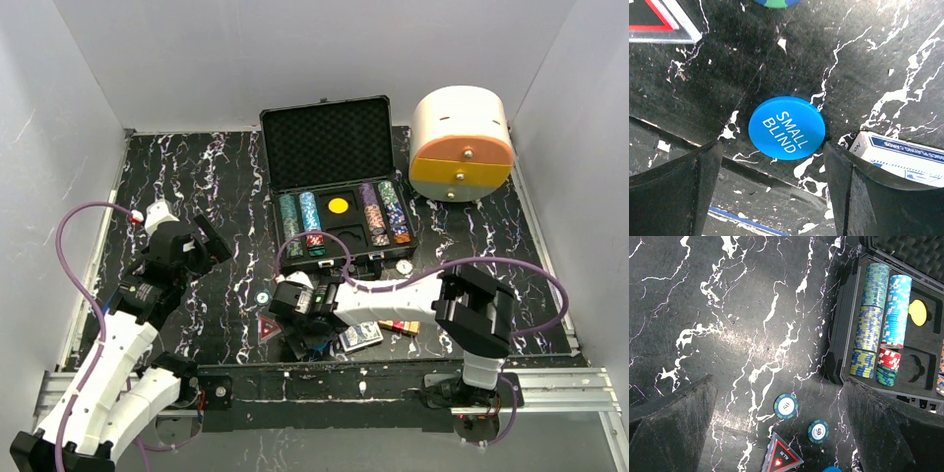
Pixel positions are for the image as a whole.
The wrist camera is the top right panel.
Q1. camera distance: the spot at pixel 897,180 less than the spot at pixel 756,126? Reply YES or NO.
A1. YES

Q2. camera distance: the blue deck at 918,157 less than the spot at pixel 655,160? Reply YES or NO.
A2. YES

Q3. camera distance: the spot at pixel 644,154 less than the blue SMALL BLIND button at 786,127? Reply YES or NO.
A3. NO

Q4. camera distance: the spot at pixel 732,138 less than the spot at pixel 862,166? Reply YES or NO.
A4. NO

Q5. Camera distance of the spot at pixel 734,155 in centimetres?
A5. 16 cm

